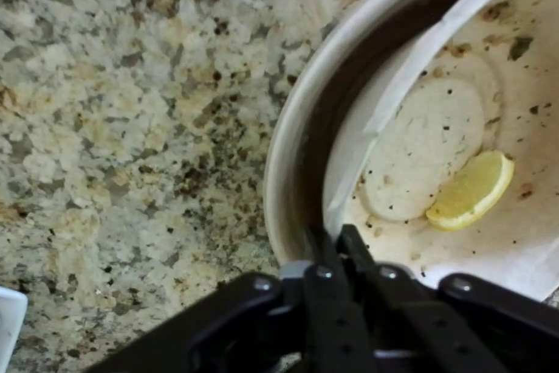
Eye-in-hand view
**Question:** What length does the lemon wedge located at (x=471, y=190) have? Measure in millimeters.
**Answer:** 55 mm

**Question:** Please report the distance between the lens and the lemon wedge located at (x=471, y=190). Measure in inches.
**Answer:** 10.3 in

